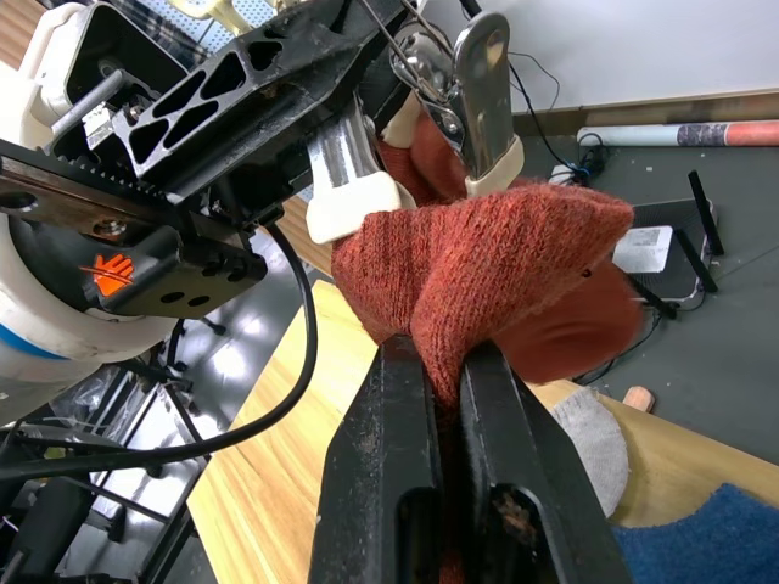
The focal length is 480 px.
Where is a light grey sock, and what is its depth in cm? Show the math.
Location: (593, 431)
Opposite edges: (572, 394), (622, 490)
Span in the image = sqrt((622 - 572)**2 + (490 - 394)**2) = 108 px
Physical span ~ 5.4 cm
Depth = focal length * physical span / span in the image = 480 * 5.4 / 108 = 24.0 cm
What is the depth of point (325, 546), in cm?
5.5
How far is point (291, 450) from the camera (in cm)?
44.8
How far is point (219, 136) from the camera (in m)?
0.101
